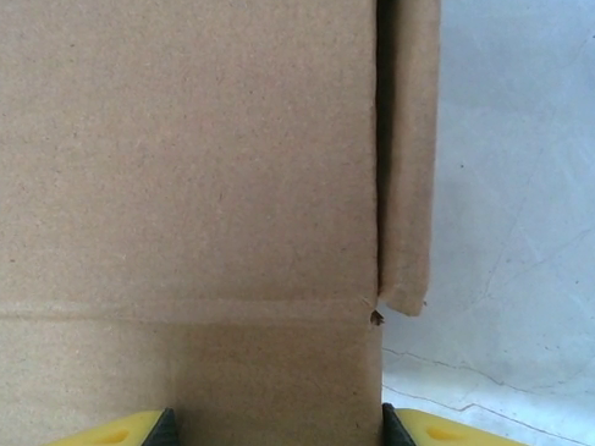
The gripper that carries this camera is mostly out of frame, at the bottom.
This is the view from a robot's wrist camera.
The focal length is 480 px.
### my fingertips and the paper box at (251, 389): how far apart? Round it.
1 cm

